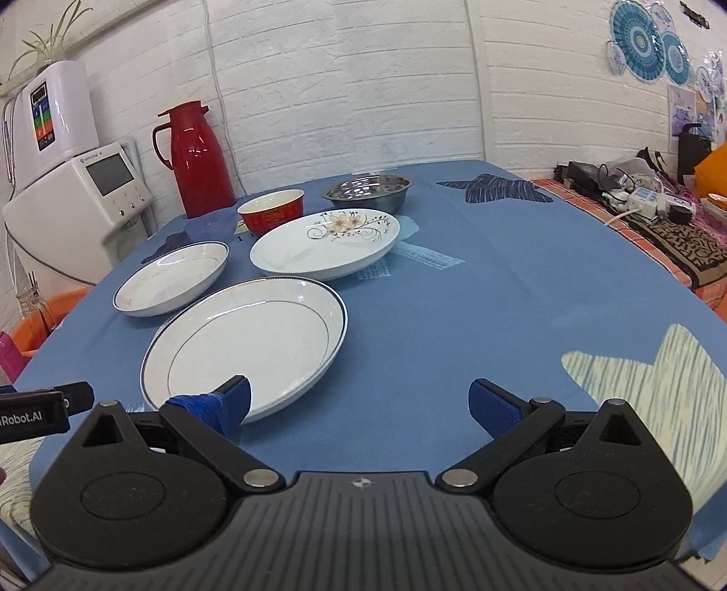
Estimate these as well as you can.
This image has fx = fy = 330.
Which is farther out, point (437,28) or point (589,164)? Reply in plain English.
=> Between point (437,28) and point (589,164), the greater distance from the camera belongs to point (589,164).
I want to know how far point (188,197) is from the camera. Answer in centimetres. Reply in plain English.
=> Point (188,197) is at a depth of 73.8 cm.
What's the camera's distance to point (215,151)? Answer in centimetres. Reply in plain English.
=> The photo places point (215,151) at a depth of 73.0 cm.
Along the viewing direction, how far away is point (235,119)? Answer in centimetres. Reply in plain English.
=> Along the camera's viewing axis, point (235,119) is 75.7 cm out.
